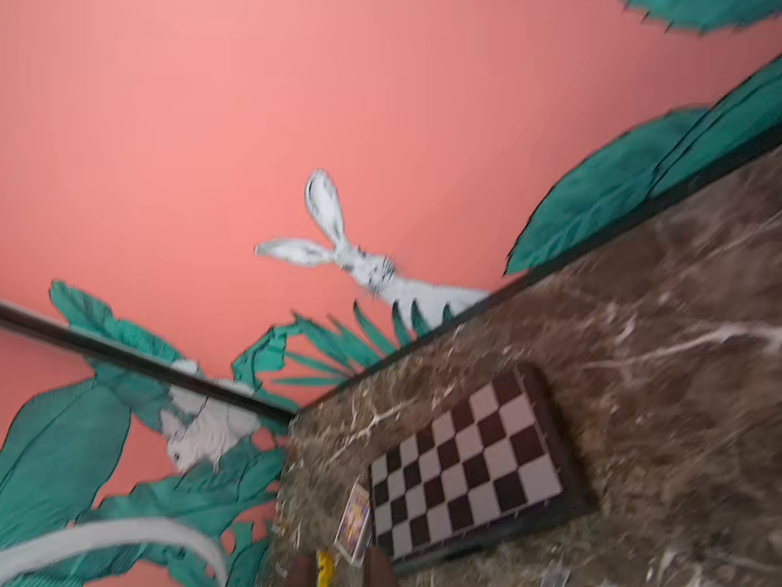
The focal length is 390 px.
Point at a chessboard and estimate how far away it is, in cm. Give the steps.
Pixel: (481, 480)
Opposite edges: (437, 417), (492, 543)
Apparent size = √((492 - 437)² + (543 - 417)²) = 137 px
Actual size ≈ 14.5 cm
Depth = focal length · actual size / apparent size = 390 · 14.5 / 137 = 41.3 cm
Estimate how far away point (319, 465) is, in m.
0.768
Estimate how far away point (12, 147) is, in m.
0.480
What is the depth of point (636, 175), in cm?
39.8
